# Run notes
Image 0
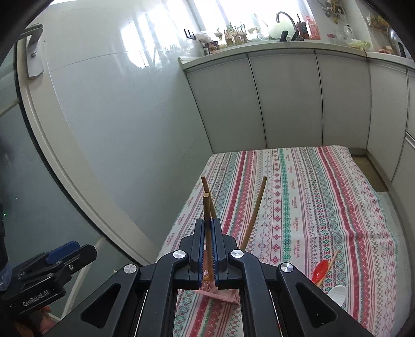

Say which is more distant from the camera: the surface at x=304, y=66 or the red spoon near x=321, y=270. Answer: surface at x=304, y=66
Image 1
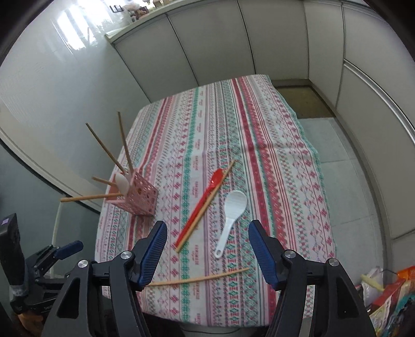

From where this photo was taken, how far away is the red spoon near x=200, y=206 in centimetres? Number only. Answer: 33.4
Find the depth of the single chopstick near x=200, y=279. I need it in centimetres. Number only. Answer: 26.6
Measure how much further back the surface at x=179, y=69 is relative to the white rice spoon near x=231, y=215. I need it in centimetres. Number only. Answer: 55.5
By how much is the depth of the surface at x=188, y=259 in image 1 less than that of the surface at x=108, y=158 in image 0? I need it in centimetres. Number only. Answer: 14.9
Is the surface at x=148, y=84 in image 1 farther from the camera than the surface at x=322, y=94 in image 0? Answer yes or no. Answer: yes
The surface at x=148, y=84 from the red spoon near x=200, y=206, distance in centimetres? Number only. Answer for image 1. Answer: 106.2
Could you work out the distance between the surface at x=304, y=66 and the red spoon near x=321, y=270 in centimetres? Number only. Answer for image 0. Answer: 95.6
